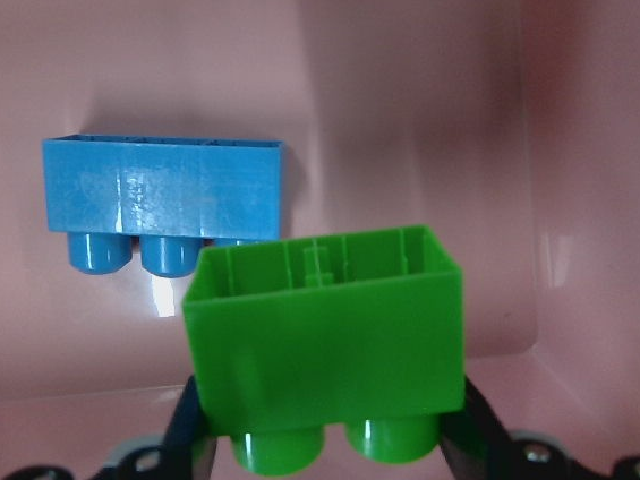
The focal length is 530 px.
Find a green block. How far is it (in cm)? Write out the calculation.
Pixel: (315, 332)
Opposite edges: (195, 367), (462, 338)
Apparent size = √((462 - 195)² + (367 - 338)²) = 269 px
Actual size ≈ 6.0 cm
Distance from the camera = focal length × actual size / apparent size = 530 × 6.0 / 269 = 11.8 cm
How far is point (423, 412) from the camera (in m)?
0.123
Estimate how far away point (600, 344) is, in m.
0.196
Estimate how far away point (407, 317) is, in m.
0.116
